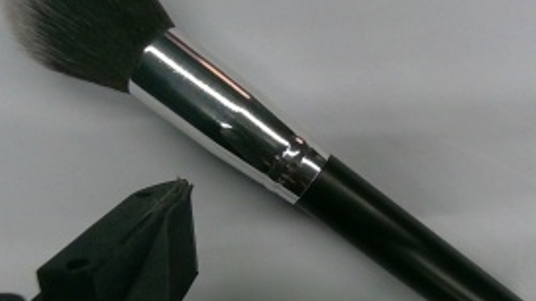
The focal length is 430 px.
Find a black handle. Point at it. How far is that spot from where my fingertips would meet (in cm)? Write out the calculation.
Where the fingertips would meet: pixel (364, 211), depth ≈ 11.4 cm
Black handle: pixel (340, 199), depth ≈ 11.0 cm
Ahead = object depth - fingertip depth = 11.0 - 11.4 = -0.4 cm
Right of the fingertips ≈ -0.6 cm
Down from the fingertips ≈ -0.3 cm
Distance = √(ahead² + right² + down²) = √((-0.4)² + (-0.6)² + (-0.3)²) = 0.8 cm
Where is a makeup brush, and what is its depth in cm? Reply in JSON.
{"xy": [93, 24], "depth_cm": 9.6}
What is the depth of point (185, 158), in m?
0.119
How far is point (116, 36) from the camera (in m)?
0.097
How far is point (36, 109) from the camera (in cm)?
11.3
